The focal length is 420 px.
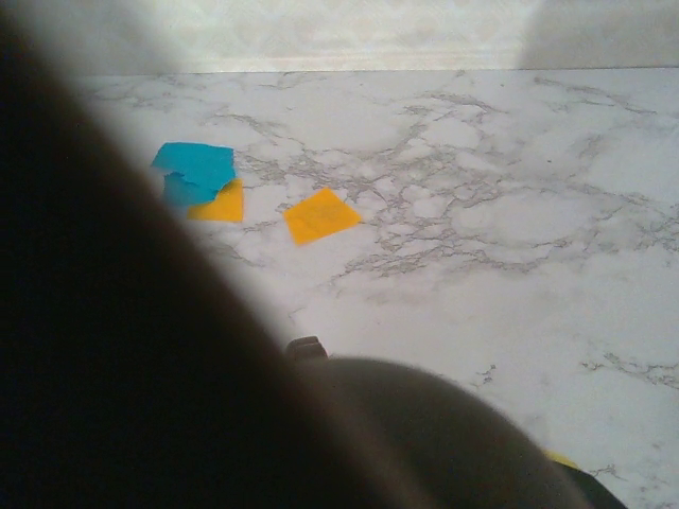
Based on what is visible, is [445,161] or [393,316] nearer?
[393,316]

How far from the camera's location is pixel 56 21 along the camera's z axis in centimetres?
44.0

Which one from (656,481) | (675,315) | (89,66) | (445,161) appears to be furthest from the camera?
(89,66)

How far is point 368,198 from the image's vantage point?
1.268 ft

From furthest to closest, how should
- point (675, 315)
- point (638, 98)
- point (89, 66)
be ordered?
point (89, 66), point (638, 98), point (675, 315)

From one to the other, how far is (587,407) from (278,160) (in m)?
0.33

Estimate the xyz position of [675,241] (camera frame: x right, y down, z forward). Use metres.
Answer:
(0.285, -0.014, 0.351)

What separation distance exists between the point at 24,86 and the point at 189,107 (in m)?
0.21

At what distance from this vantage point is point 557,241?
355 millimetres

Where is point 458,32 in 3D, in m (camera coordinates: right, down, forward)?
(0.126, -0.237, 0.436)

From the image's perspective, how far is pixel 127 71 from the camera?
19.34 inches

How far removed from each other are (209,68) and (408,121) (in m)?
0.24

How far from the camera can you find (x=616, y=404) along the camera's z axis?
287 mm

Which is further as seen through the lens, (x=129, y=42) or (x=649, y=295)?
(x=129, y=42)

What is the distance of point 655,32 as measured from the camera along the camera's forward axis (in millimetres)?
431

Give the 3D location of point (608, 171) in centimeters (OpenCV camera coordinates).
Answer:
(25.5, -8.2, 39.2)

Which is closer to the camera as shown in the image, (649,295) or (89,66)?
(649,295)

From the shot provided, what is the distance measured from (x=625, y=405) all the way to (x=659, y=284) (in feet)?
0.36

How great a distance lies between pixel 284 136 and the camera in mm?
432

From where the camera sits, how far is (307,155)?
0.42 metres

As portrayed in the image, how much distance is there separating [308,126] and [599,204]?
0.949 ft

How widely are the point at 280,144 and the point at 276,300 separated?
0.17 m

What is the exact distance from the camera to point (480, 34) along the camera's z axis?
17.21 inches
